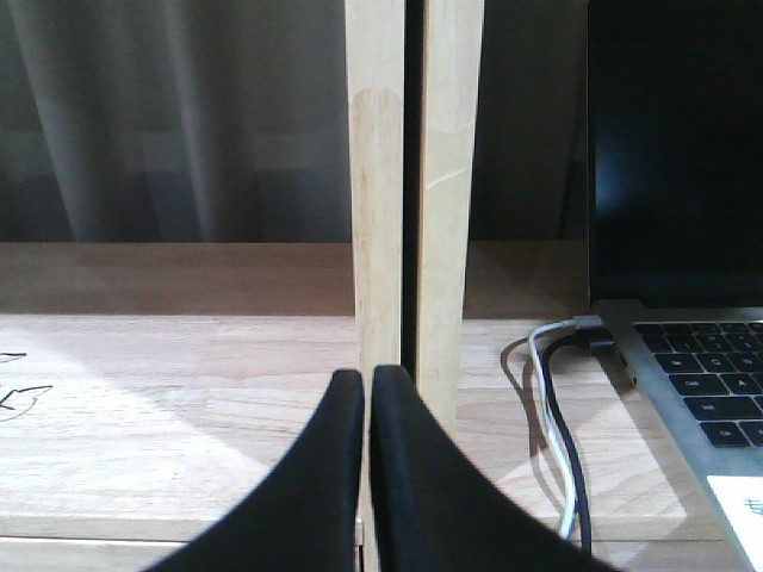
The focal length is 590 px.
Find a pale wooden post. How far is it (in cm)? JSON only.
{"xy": [454, 20], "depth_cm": 18.1}
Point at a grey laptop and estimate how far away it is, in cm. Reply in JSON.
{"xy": [674, 64], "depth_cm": 40.4}
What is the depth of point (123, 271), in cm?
50.3
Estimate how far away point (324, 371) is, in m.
0.379
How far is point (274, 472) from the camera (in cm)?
8.0
